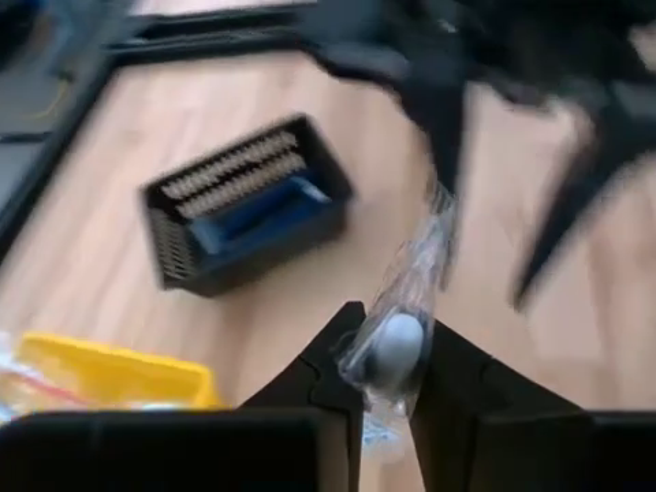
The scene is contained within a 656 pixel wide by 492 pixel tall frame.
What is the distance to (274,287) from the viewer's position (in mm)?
353

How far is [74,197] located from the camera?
46.4 centimetres

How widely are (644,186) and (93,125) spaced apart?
0.560m

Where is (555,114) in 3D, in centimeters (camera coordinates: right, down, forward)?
(20.1, -11.6, 38.3)

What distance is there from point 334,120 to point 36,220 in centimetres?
31.9

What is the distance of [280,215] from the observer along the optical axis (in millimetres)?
389

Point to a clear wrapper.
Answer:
(406, 308)

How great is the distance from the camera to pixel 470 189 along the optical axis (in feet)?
1.184

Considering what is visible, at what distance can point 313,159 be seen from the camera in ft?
1.268

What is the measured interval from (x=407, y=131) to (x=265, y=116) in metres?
0.153

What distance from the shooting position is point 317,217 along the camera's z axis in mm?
327

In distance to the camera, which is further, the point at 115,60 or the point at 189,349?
the point at 115,60

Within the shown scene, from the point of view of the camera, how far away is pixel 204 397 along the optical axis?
10.23 inches

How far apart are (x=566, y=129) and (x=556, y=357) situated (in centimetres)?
20.4

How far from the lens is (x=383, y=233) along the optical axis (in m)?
0.358

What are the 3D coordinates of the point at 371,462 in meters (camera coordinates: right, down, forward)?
(0.027, 0.134, 0.271)

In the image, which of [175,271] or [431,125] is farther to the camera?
[175,271]

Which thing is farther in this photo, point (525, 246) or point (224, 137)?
point (224, 137)
